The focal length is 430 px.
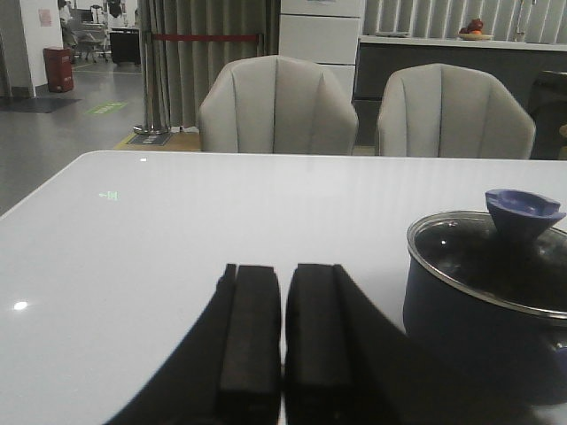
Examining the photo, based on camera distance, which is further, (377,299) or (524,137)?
(524,137)

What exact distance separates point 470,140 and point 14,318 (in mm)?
1318

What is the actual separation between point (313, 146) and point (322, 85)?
0.19 m

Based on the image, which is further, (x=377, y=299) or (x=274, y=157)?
(x=274, y=157)

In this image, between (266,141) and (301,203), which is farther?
(266,141)

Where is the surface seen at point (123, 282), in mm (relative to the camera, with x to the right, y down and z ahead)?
(-168, 94, 456)

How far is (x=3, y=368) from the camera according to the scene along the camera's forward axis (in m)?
0.34

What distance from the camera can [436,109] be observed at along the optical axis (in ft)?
4.55

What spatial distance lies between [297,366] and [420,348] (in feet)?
0.08

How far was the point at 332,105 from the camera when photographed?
4.316 ft

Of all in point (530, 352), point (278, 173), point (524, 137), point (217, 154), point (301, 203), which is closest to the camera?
point (530, 352)

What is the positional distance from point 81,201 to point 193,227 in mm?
187

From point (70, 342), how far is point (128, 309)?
0.06 m

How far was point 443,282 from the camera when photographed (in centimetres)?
31.8

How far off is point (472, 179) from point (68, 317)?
71.6cm

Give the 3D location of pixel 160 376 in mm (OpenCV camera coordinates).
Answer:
(-22, 33, 78)

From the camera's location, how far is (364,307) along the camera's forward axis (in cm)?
10.1

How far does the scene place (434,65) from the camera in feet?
4.62

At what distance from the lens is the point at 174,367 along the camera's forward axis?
0.08 m

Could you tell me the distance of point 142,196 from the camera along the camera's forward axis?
674 mm

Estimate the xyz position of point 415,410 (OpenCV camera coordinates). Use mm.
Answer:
(21, 34, 69)

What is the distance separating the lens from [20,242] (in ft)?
1.72

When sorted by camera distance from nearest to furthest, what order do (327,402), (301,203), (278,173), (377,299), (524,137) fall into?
(327,402) < (377,299) < (301,203) < (278,173) < (524,137)
